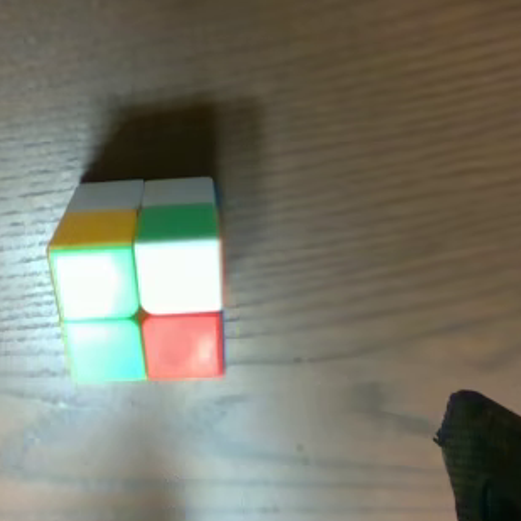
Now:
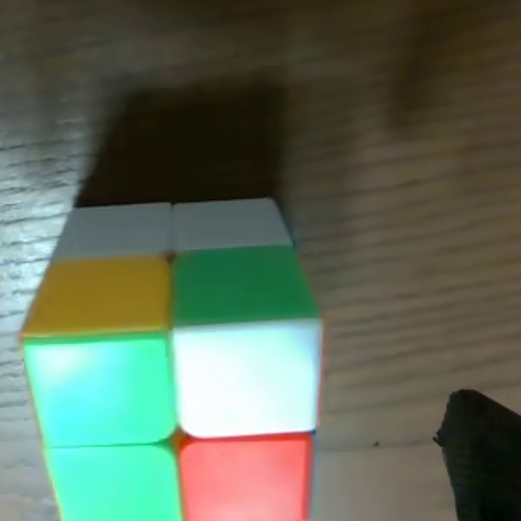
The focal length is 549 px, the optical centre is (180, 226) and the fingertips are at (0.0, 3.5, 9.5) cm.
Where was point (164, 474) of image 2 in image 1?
[134, 341]
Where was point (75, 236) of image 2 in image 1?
[80, 200]
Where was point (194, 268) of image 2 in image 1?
[152, 214]
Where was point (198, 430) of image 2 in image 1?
[151, 309]
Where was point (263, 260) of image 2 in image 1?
[194, 210]
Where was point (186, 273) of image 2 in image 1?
[146, 217]
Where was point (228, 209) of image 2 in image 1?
[180, 184]
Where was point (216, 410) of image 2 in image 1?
[161, 295]
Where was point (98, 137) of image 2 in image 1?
[96, 137]
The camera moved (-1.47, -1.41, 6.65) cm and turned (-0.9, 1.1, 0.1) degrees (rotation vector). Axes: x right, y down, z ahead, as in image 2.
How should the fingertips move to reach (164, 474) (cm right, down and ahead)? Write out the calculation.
Match in image 1: (134, 341)
Lens distortion: small
With the camera's turn undone = (134, 341) rotated by (0.9, -1.1, -0.1) degrees = (124, 332)
Shift in y = 332 - 474 = -142 px
Pixels from centre = 332 - 226 = 106 px
Depth = (focal length × move down - pixels from centre × move ahead) / shift = (549 × (-1.41) - 106 × 6.65) / (-142) = (-774.09 - 704.9) / (-142) = -1478.99 / (-142) = 10.4 cm
Right of the camera = (x - centre x) × depth / focal length = (164 - 180) × 10.4 / 549 = -0.3 cm
Down from the camera = (y - centre y) × depth / focal length = (474 - 226) × 10.4 / 549 = 4.7 cm
From the fingertips = (right, down, depth) - fingertips = (-0.3, 4.7, 10.4) - (0.0, 3.5, 9.5) = (-0.3, 1.2, 0.9) cm
Would closing now pinch that exact spot? maybe
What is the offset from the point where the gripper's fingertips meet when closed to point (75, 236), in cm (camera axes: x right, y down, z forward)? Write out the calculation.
Match in image 1: (80, 200)
Lens distortion: small
With the camera's turn undone = (80, 200) rotated by (0.9, -1.1, -0.1) degrees = (69, 191)
Shift in y = 191 - 236 = -45 px
Pixels from centre = 191 - 226 = -35 px
Depth = (focal length × move down - pixels from centre × move ahead) / shift = (549 × (-1.41) - (-35) × 6.65) / (-45) = (-774.09 - (-232.75)) / (-45) = -541.34 / (-45) = 12.0 cm
Right of the camera = (x - centre x) × depth / focal length = (75 - 180) × 12.0 / 549 = -2.3 cm
Down from the camera = (y - centre y) × depth / focal length = (236 - 226) × 12.0 / 549 = 0.2 cm
From the fingertips = (right, down, depth) - fingertips = (-2.3, 0.2, 12.0) - (0.0, 3.5, 9.5) = (-2.3, -3.3, 2.5) cm
Would closing now pinch that exact spot? no
